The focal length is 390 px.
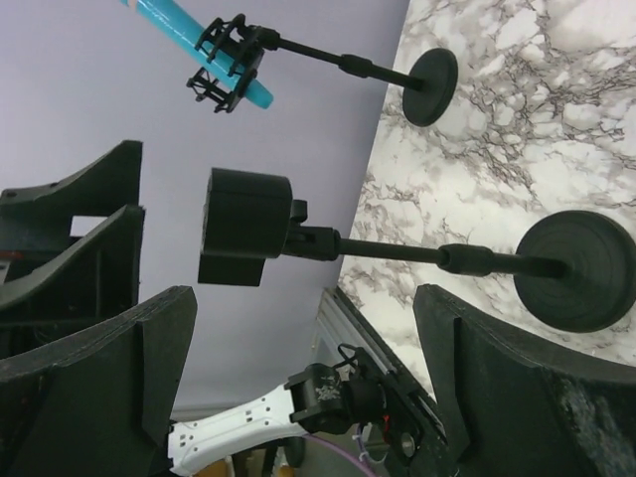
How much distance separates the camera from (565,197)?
0.37 meters

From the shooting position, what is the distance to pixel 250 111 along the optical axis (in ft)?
2.21

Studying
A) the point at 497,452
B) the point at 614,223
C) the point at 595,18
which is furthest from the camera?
the point at 595,18

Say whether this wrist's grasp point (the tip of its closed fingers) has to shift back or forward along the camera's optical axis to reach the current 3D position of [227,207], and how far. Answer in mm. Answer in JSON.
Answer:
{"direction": "forward", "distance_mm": 34}

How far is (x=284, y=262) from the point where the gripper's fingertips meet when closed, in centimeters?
65.1

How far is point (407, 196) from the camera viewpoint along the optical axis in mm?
601

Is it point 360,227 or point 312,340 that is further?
point 312,340

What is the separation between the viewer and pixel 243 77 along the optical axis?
40.3 cm

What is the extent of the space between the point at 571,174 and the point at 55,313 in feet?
1.43

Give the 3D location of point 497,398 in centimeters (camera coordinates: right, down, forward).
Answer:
(3.7, 3.3, 8.1)

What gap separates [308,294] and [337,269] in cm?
8.2

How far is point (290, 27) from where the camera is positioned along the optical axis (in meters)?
0.65

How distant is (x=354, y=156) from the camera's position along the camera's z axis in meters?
0.76

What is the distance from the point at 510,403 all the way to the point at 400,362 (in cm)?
53.1

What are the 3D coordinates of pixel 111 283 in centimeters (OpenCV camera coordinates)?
(-13.8, 2.8, 25.6)

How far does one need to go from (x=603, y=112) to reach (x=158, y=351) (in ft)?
1.32

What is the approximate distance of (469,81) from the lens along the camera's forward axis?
50.1cm

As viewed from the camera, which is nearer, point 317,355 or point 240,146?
point 240,146

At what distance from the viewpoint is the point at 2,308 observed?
0.23m

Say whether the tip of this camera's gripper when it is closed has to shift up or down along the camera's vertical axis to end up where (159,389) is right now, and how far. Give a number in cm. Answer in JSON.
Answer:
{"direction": "down", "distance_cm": 2.4}

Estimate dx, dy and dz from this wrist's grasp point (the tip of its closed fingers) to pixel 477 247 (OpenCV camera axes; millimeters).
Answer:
(127, -14, 152)

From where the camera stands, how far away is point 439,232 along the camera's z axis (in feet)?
1.73

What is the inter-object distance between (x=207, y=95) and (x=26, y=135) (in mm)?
331

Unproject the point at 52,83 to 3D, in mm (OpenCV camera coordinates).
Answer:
(-395, -230, 567)

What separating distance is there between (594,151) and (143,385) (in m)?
0.40

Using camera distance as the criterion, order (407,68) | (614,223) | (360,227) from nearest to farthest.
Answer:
1. (614,223)
2. (407,68)
3. (360,227)

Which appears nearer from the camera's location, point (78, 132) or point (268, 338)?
point (78, 132)
